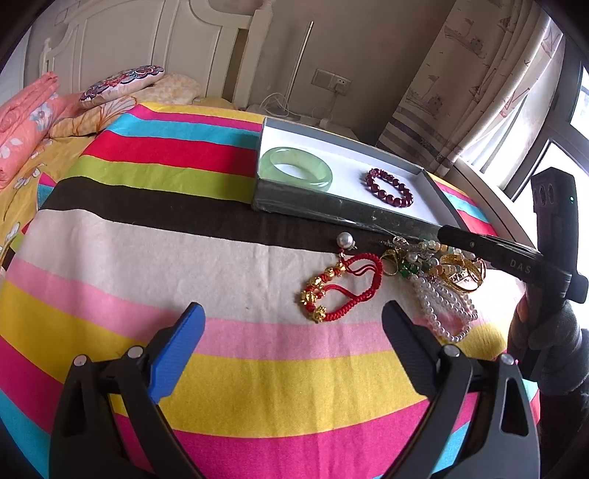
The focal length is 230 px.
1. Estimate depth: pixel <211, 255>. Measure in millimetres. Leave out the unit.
148
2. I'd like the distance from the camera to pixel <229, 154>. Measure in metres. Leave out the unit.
0.24
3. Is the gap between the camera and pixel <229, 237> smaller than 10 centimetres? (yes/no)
no
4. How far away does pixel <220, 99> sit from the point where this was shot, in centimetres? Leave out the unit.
80
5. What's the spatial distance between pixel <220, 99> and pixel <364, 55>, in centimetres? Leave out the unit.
68
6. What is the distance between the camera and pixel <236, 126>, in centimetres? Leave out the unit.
30
